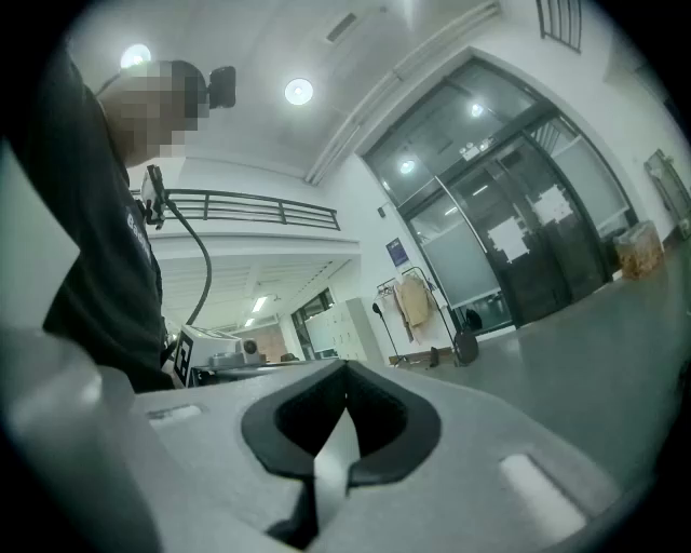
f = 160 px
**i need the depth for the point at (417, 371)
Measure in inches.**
88.3 in

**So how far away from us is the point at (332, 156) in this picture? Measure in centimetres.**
334.8 cm

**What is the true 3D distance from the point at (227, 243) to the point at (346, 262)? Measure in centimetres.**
254.0 cm

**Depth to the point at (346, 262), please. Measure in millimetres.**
3809 mm

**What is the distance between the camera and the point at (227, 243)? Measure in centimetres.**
175.7 cm

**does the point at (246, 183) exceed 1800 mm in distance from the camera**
yes

